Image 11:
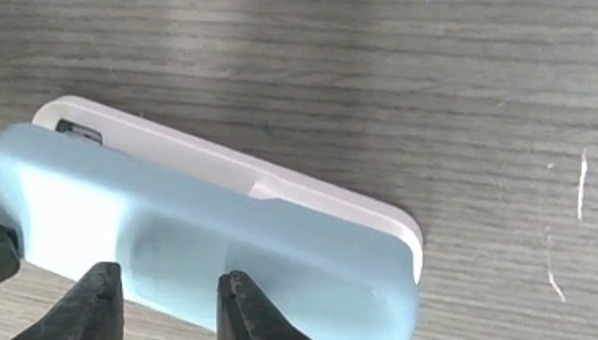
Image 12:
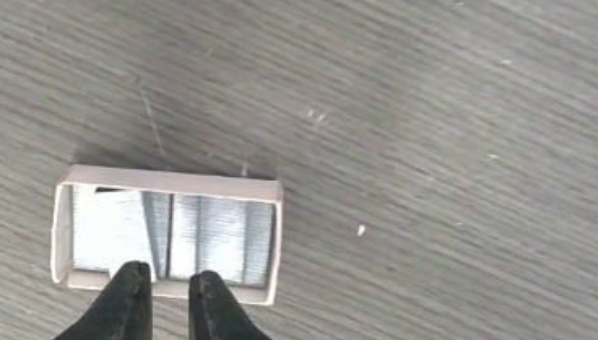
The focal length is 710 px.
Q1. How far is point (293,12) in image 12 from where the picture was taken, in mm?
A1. 169 millimeters.

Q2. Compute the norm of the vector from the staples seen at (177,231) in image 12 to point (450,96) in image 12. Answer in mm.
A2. 75 millimeters.

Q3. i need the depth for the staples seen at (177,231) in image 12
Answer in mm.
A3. 179 millimeters.

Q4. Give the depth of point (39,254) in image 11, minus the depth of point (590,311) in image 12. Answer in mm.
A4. -47 millimeters.

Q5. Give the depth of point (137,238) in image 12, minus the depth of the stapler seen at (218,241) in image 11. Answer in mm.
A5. 34 millimeters.

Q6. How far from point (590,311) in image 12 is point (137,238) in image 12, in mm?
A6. 122 millimeters.

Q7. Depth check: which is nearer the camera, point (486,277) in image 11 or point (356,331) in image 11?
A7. Point (356,331) in image 11.

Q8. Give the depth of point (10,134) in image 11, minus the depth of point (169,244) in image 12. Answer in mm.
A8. -30 millimeters.

